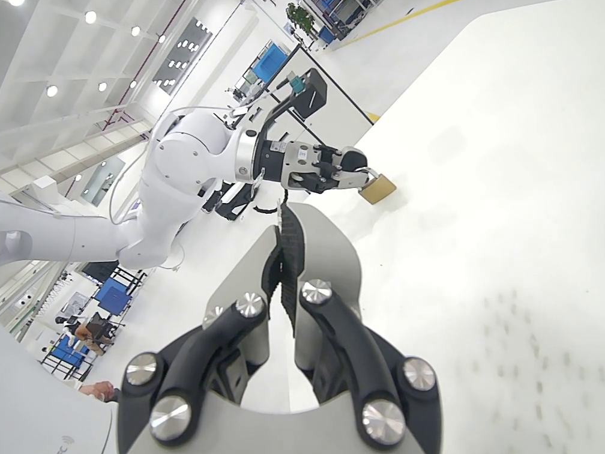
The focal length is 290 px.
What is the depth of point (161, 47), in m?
5.933
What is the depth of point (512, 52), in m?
0.371
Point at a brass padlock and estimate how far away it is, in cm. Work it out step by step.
Location: (380, 186)
Edge pixels: (364, 199), (383, 175)
Apparent span = sqrt((383 - 364)^2 + (199 - 175)^2) = 31 px
Real span: about 4.3 cm
Distance = focal length * real span / apparent span = 290 * 4.3 / 31 = 40.2 cm
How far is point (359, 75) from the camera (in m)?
3.883
